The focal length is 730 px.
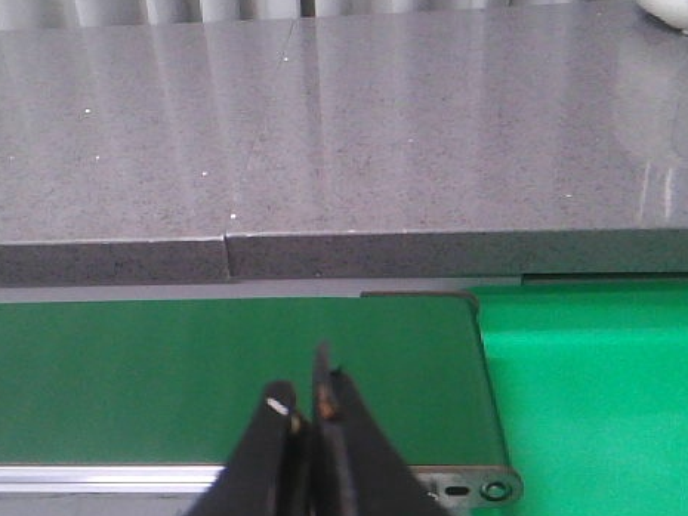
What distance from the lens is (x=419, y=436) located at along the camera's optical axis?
1.329 feet

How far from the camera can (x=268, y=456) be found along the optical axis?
88mm

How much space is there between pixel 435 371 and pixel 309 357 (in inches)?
3.07

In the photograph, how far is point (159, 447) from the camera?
40.3 centimetres

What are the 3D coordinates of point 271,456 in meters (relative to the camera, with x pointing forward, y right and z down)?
(0.088, -0.009, 0.024)

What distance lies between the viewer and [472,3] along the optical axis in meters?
1.052

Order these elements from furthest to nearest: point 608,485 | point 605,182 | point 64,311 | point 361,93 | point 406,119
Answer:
point 361,93 → point 406,119 → point 605,182 → point 64,311 → point 608,485

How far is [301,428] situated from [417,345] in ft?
1.222

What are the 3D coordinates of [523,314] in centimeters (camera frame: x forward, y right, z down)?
(57.4, 13.7, 4.3)

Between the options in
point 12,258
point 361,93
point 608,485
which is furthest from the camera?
point 361,93

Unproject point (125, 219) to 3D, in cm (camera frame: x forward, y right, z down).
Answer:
(56.5, -17.3, -3.0)

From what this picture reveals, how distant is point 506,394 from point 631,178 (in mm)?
205

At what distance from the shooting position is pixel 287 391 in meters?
0.113

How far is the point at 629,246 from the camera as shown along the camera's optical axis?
21.11 inches

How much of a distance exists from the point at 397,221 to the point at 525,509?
214 millimetres

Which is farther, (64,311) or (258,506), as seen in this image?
(64,311)

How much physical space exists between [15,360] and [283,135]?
1.093 ft

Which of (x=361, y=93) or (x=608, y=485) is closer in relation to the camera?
(x=608, y=485)

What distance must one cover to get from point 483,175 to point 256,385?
0.276 m

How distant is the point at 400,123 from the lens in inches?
27.87

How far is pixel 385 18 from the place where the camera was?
3.387 ft

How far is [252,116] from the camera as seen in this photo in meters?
0.743
